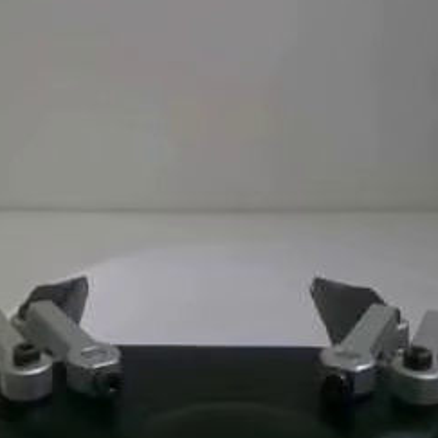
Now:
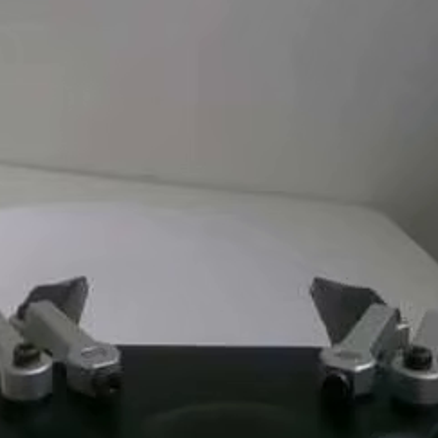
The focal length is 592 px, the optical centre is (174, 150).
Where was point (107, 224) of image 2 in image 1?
[208, 266]
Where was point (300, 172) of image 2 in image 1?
[400, 185]
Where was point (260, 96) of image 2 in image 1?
[347, 112]
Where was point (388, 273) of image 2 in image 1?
out of view
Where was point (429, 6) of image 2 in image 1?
out of view
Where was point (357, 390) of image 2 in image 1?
on the gripper
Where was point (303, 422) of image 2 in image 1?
on the gripper
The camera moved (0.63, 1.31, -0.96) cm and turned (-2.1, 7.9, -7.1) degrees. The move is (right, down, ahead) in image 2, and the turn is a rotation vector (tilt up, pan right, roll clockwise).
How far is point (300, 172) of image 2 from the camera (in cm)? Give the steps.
Same point in image 1: (400, 185)
Lens distortion: small
Without the rotation = (400, 185) rotated by (2.1, -7.9, 7.1) degrees = (306, 184)
Disparity in y = 184 - 172 = 12 px
Pixels from centre = 184 - 150 = 34 px
Depth = (focal length * move down - pixels from centre * move ahead) / disparity = (592 * 1.31 - 34 * (-0.96)) / 12 = (775.52 - (-32.64)) / 12 = 808.16 / 12 = 67.3 cm
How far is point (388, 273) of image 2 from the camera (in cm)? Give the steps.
Same point in image 1: out of view, so can't triangulate
Depth by eye: about 51.5 cm
